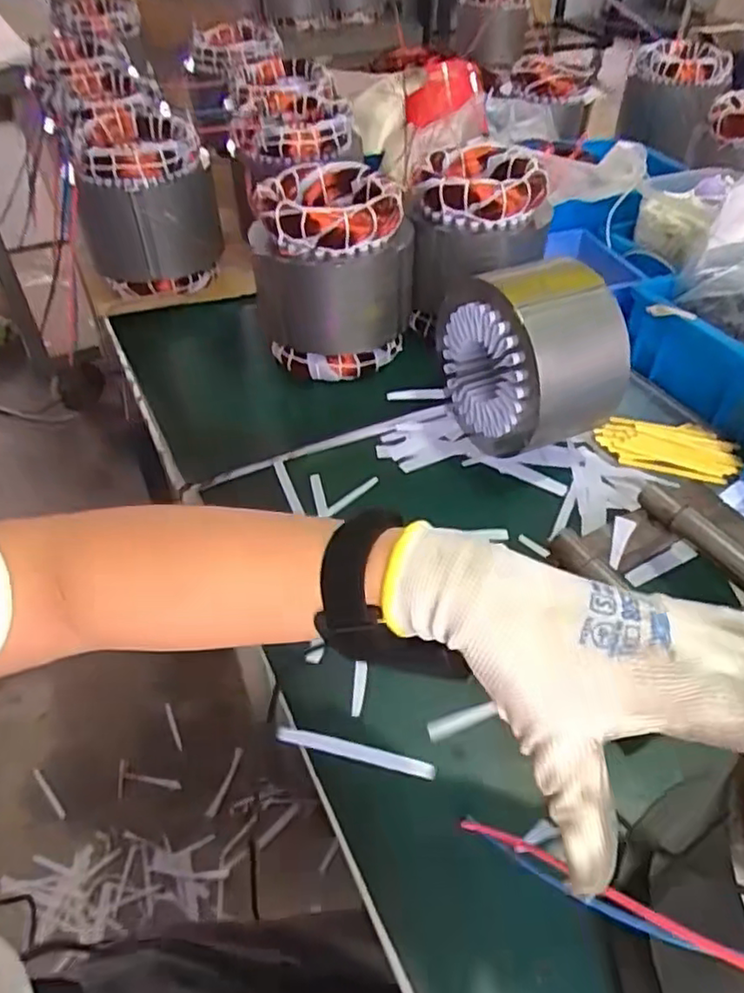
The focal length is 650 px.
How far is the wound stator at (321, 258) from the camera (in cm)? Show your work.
Endpoints: (333, 161), (333, 383)
Physical size: about 21.6 cm
Apparent size = 383 - 161 = 222 px
Distance from the camera = focal length * physical size / apparent size = 650 * 21.6 / 222 = 63.2 cm
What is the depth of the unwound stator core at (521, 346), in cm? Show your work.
Endpoints: (532, 263), (532, 449)
Physical size: about 16.0 cm
Apparent size = 449 - 263 = 186 px
Distance from the camera = focal length * physical size / apparent size = 650 * 16.0 / 186 = 55.9 cm
